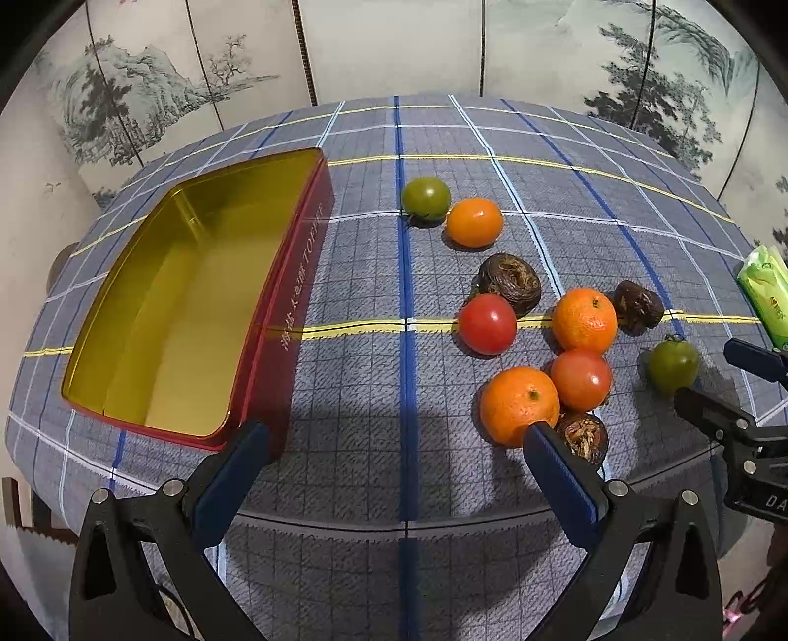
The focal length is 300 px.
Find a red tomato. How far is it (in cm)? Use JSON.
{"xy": [485, 321], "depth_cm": 14.2}
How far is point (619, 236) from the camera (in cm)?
20.8
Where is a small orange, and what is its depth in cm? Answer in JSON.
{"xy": [518, 397], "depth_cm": 11.9}
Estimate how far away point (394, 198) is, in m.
0.243
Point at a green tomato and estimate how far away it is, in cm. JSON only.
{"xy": [425, 196], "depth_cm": 19.6}
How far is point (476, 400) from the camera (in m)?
0.148
